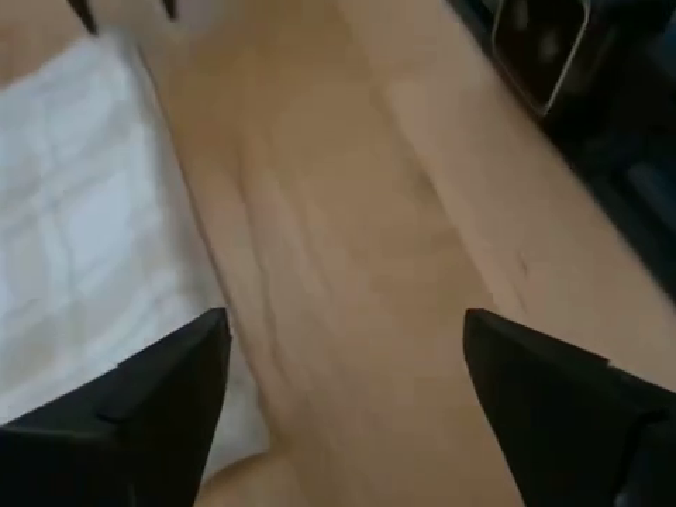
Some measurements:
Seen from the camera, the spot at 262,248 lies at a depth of 17.3 centimeters.
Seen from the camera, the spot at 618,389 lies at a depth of 6.9 centimeters.
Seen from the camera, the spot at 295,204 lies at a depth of 18.1 centimeters.
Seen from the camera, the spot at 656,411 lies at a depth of 6.3 centimeters.
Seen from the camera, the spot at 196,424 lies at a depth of 8.1 centimeters.
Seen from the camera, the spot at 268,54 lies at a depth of 23.2 centimeters.
